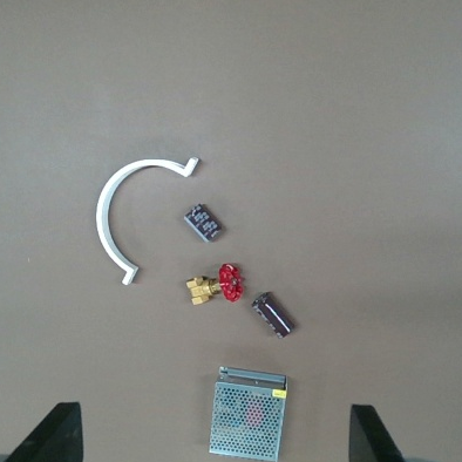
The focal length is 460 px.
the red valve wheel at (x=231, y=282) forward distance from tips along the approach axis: 0.437 metres
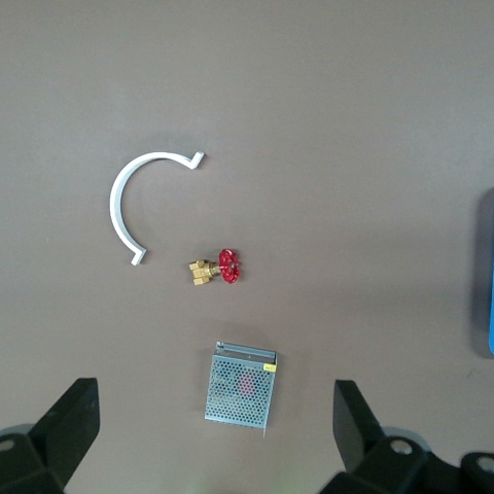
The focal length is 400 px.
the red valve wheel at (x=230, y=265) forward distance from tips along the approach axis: 0.420 metres
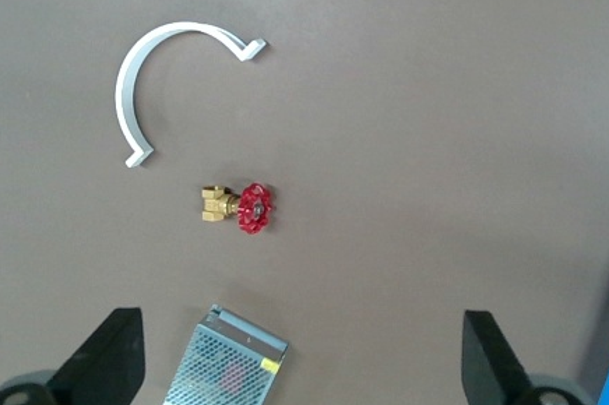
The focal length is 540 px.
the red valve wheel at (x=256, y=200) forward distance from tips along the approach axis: 0.384 metres
